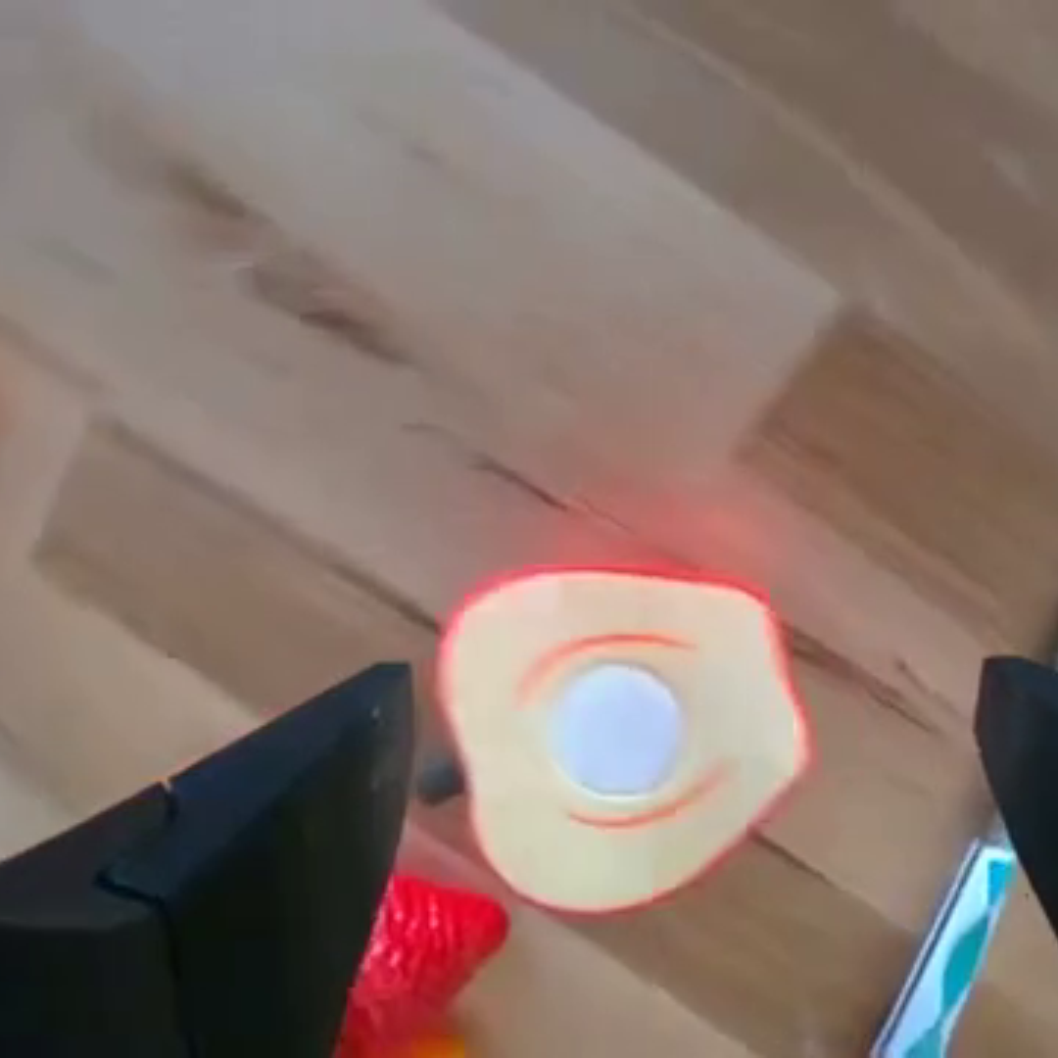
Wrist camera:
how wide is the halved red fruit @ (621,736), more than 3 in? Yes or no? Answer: no
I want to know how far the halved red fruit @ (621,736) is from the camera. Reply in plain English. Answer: 5.5 in, roughly.
